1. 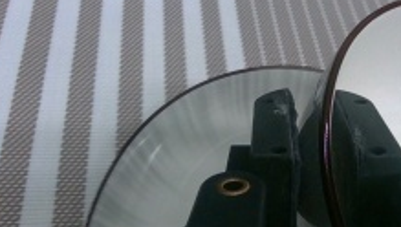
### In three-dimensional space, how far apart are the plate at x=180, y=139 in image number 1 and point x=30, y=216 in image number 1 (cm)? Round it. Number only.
7

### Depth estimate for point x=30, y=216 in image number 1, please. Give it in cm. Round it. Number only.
17

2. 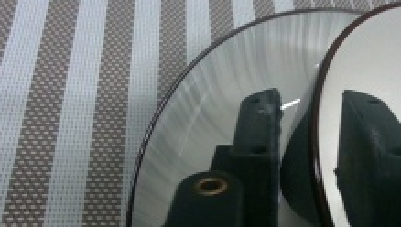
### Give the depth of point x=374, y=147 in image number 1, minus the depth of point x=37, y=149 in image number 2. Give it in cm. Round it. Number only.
-7

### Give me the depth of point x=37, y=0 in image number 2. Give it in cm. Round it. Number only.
18

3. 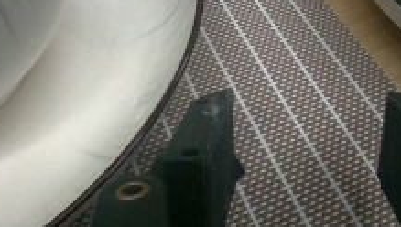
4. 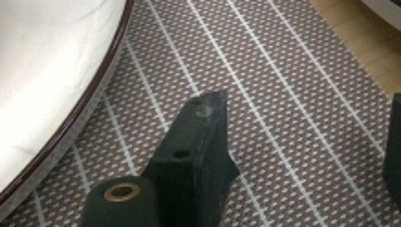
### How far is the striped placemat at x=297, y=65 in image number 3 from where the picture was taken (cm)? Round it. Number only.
14

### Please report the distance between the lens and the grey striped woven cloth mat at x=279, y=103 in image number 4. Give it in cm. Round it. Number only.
12

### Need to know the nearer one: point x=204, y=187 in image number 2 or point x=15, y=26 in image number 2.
point x=204, y=187 in image number 2

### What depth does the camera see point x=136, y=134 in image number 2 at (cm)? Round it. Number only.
16

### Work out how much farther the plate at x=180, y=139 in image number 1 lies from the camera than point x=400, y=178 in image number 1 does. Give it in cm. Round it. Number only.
11

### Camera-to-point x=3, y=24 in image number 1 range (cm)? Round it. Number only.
22

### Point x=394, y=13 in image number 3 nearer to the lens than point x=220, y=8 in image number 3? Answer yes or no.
yes

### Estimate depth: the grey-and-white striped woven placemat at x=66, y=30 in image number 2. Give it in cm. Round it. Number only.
18

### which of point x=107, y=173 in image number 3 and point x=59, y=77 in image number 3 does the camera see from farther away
point x=59, y=77 in image number 3

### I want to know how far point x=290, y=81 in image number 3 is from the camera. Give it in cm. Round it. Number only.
13

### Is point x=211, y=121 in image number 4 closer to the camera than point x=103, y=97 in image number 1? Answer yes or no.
yes

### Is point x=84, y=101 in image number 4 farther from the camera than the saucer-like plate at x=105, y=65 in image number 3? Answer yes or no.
no

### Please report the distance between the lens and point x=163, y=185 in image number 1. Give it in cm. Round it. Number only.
17

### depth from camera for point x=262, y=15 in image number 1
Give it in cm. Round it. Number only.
26

